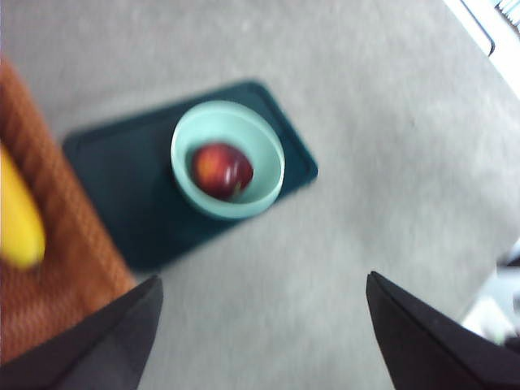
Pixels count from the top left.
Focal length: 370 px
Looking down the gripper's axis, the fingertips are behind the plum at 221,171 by 0.258 m.
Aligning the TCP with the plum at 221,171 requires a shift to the left.
